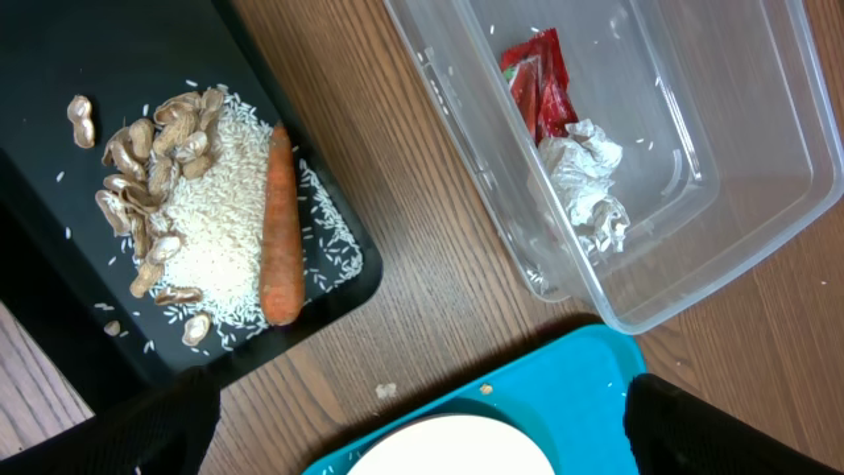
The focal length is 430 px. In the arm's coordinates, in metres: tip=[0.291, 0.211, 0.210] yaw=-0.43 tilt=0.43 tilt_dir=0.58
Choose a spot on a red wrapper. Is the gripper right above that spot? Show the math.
Red wrapper: at (534, 71)
Going straight down, the gripper lands at: (350, 258)
Offset right in the image ~ 0.122 m
Offset up in the image ~ 0.130 m
Image right, in the arm's axes = (cos(yaw), sin(yaw)) = (cos(-0.43), sin(-0.43)) = (0.909, -0.417)
Image up, in the arm's axes = (-sin(yaw), cos(yaw)) = (0.417, 0.909)
Move = offset right * image right + offset up * image up = 0.122 * (0.909, -0.417) + 0.130 * (0.417, 0.909) = (0.165, 0.067) m
Target = tip + move = (0.291, 0.211) + (0.165, 0.067) = (0.456, 0.278) m
Distance to move = sqrt(0.165**2 + 0.067**2) = 0.178 m
Lined up (within 0.02 m)? 0.178 >= 0.02, so no
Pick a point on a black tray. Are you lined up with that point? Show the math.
Black tray: at (115, 52)
Going straight down, the gripper lands at: (350, 258)
Offset right in the image ~ -0.139 m
Offset up in the image ~ 0.129 m
Image right, in the arm's axes = (cos(yaw), sin(yaw)) = (cos(-0.43), sin(-0.43)) = (0.909, -0.417)
Image up, in the arm's axes = (-sin(yaw), cos(yaw)) = (0.417, 0.909)
Move = offset right * image right + offset up * image up = -0.139 * (0.909, -0.417) + 0.129 * (0.417, 0.909) = (-0.073, 0.175) m
Target = tip + move = (0.291, 0.211) + (-0.073, 0.175) = (0.218, 0.386) m
Distance to move = sqrt((-0.073)**2 + 0.175**2) = 0.190 m
Lined up (within 0.02 m)? 0.190 >= 0.02, so no
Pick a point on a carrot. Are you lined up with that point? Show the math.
Carrot: at (282, 265)
Going straight down, the gripper lands at: (350, 258)
Offset right in the image ~ -0.043 m
Offset up in the image ~ 0.001 m
Image right, in the arm's axes = (cos(yaw), sin(yaw)) = (cos(-0.43), sin(-0.43)) = (0.909, -0.417)
Image up, in the arm's axes = (-sin(yaw), cos(yaw)) = (0.417, 0.909)
Move = offset right * image right + offset up * image up = -0.043 * (0.909, -0.417) + 0.001 * (0.417, 0.909) = (-0.039, 0.019) m
Target = tip + move = (0.291, 0.211) + (-0.039, 0.019) = (0.252, 0.230) m
Distance to move = sqrt((-0.039)**2 + 0.019**2) = 0.043 m
Lined up (within 0.02 m)? 0.043 >= 0.02, so no
